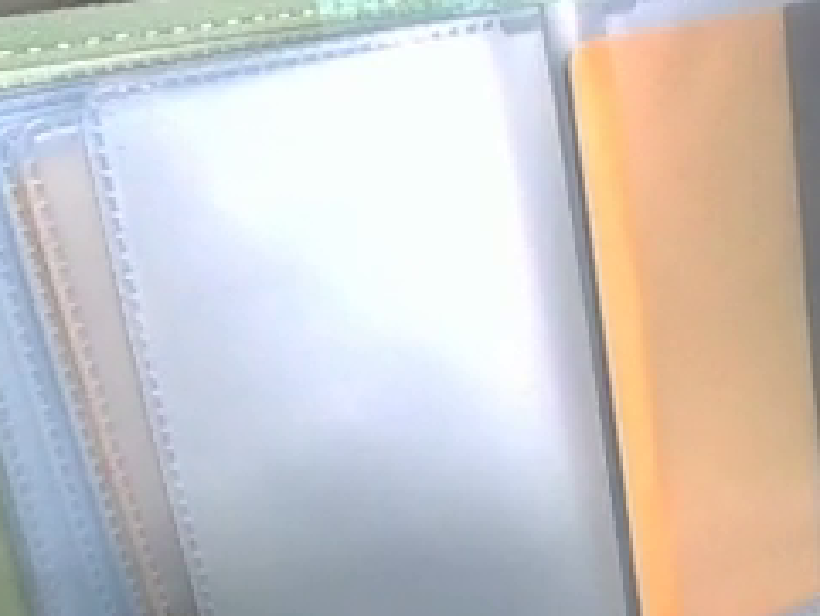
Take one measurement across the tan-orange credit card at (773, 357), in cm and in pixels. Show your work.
True span: about 8.6 cm
Edges: (731, 15), (804, 602)
Apparent span = sqrt((804 - 731)^2 + (602 - 15)^2) = 592 px
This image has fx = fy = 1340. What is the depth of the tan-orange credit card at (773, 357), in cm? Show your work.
Distance from the camera = focal length * true span / apparent span = 1340 * 8.6 / 592 = 19.5 cm
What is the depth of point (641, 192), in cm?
17.0
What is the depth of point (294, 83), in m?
0.145
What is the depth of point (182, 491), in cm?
14.6
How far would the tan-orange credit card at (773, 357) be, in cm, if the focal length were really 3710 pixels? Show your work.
Distance from the camera = focal length * true span / apparent span = 3710 * 8.6 / 592 = 53.9 cm
